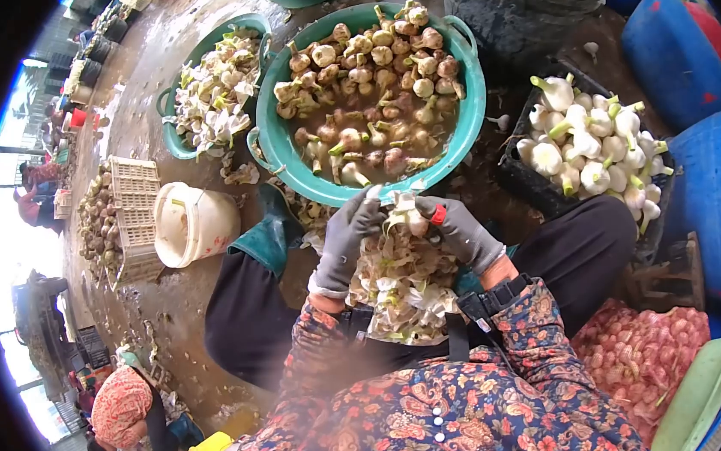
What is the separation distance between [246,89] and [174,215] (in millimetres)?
474

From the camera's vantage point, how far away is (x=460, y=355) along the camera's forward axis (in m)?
0.321

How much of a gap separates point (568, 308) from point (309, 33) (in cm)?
83.5

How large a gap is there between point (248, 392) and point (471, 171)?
1.171 metres

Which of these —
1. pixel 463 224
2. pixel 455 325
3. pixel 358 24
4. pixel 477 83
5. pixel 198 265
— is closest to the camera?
pixel 463 224

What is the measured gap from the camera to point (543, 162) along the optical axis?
0.386 metres

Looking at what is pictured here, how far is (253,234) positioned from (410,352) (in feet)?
1.400

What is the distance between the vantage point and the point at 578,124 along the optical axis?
13.26 inches

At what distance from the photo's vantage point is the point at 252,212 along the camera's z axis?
804 mm

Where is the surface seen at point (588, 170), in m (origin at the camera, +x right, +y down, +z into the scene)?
(0.420, -0.111, 0.346)

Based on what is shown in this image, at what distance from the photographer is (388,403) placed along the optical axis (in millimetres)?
206

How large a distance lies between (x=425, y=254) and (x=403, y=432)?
45.7 cm

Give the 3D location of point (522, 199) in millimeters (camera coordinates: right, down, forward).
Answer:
(416, -72, 584)

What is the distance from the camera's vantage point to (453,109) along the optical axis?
558mm

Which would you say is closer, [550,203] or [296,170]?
[550,203]

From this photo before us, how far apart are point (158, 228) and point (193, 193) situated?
8.86 inches

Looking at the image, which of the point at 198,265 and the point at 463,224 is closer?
the point at 463,224

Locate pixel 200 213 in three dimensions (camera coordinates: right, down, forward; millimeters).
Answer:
(-456, -38, 648)

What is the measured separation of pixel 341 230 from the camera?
339 millimetres

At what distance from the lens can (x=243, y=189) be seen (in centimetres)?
81.3

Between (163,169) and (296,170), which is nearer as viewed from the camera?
(296,170)

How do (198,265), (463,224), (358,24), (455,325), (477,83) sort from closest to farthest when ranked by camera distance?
(463,224)
(455,325)
(477,83)
(358,24)
(198,265)

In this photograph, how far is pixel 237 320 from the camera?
393 mm
